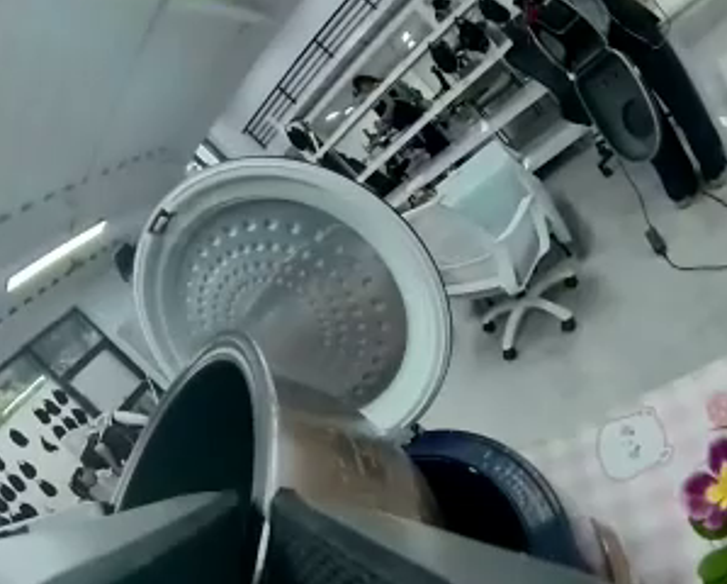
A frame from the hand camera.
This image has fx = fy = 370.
Operator: I'd like the distance from the camera to point (587, 397). Answer in cm. Round it.
Robot: 133 cm from the camera.
Operator: I'd like the distance from the camera to point (18, 203). Answer in cm. Round it.
Robot: 203 cm from the camera.
Operator: I'd like the distance from the camera to point (587, 261). Answer in cm. Round it.
Robot: 189 cm from the camera.
Operator: I'd like the distance from the camera to point (489, 47). Answer in cm. Round it.
Robot: 250 cm from the camera.
Operator: I'd like the distance from the camera to point (117, 110). Answer in cm. Round it.
Robot: 240 cm from the camera.
Operator: I'd like the distance from the camera to point (139, 475). Answer in cm. Round it.
Robot: 18 cm from the camera.
Operator: Is distance camera to point (572, 251) smaller than 400 cm?
Robot: Yep.
